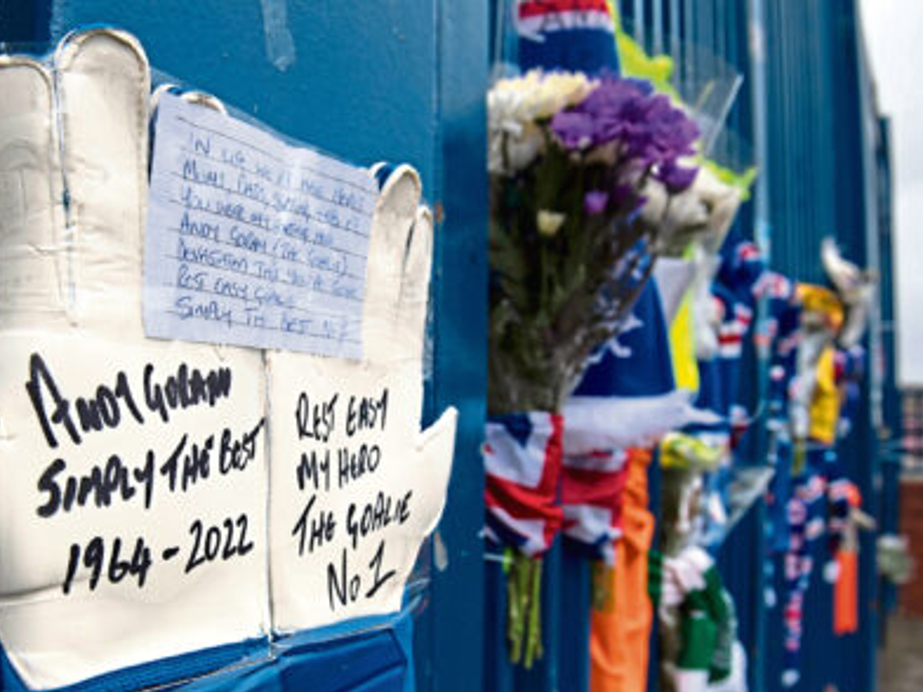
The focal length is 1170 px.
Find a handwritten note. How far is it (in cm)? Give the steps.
Pixel: (253, 238)
Edges: (156, 121), (356, 356)
Size in the image = √((356 − 156)² + (356 − 121)²) = 309 px
Physical size ≈ 11.9 cm
Distance = focal length × physical size / size in the image = 1170 × 11.9 / 309 = 45.1 cm
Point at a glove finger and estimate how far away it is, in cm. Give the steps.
Pixel: (104, 173)
Edges: (102, 31), (107, 323)
Size in the image = √((107 − 102)² + (323 − 31)²) = 292 px
Physical size ≈ 9.8 cm
Distance = focal length × physical size / size in the image = 1170 × 9.8 / 292 = 39.3 cm
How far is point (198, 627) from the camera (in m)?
0.438
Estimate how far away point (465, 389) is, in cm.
61.0
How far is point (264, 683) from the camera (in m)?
0.462
